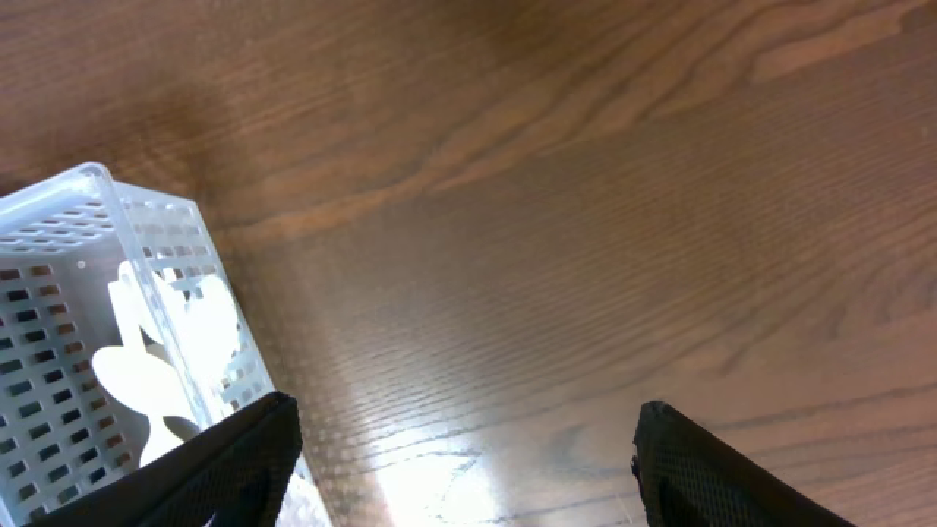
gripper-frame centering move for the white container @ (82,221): Left 226 mm and down 23 mm.
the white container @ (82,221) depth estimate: 277 mm.
